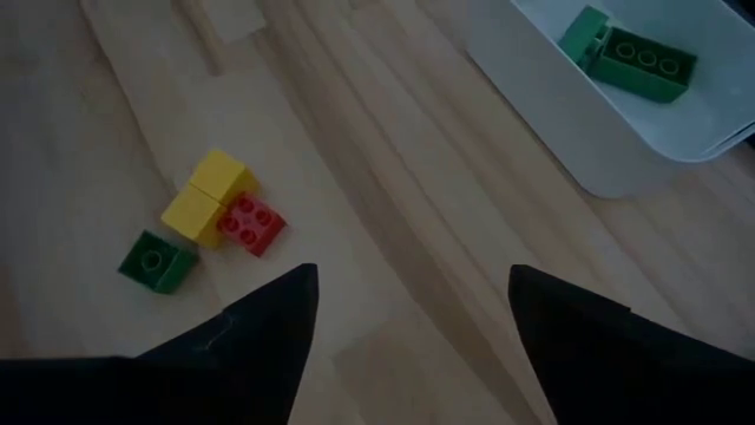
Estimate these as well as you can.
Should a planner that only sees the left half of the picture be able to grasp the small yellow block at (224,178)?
Yes
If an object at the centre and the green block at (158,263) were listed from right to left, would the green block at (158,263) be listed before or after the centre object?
After
